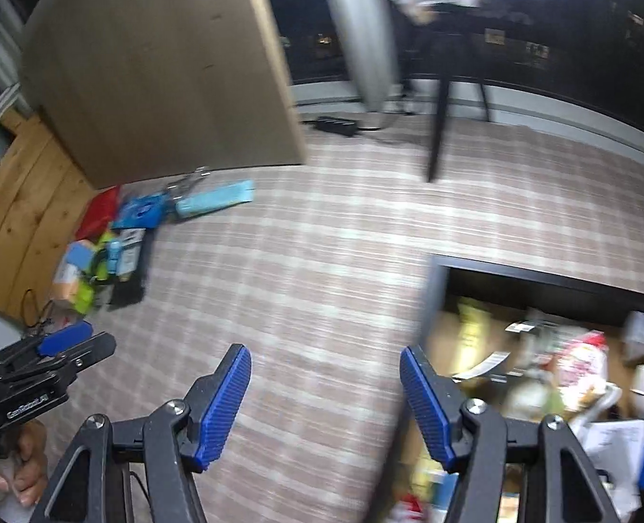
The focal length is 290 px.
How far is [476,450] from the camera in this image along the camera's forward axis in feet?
0.171

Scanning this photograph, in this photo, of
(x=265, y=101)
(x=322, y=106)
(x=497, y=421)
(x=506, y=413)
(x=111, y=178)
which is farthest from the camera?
(x=111, y=178)

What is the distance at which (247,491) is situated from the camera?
19.4 cm

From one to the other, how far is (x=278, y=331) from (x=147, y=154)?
366mm

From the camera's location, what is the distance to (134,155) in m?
0.402

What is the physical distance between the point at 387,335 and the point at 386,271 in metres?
0.058

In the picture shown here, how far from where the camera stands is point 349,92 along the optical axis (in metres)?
0.367

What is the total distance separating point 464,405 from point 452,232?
8.38 inches

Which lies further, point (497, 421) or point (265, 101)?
point (265, 101)

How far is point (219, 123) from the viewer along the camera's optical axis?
1.051ft

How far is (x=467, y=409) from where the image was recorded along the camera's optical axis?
6.8cm

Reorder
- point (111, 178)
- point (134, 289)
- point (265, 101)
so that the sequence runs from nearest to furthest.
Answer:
point (265, 101), point (134, 289), point (111, 178)

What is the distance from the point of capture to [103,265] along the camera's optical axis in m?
0.354

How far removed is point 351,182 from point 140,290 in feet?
0.946

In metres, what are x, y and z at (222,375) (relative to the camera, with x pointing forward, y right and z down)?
(0.089, -0.033, 0.038)

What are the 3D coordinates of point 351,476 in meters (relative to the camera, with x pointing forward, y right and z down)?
(0.185, 0.023, 0.168)

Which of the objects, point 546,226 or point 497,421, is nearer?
point 497,421

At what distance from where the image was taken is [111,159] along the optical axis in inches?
16.65

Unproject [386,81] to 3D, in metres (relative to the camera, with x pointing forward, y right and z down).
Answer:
(0.329, 0.084, -0.238)

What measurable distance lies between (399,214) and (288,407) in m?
0.205

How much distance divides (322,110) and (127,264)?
13.74 inches

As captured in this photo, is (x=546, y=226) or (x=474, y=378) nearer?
(x=474, y=378)

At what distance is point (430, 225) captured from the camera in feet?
0.864
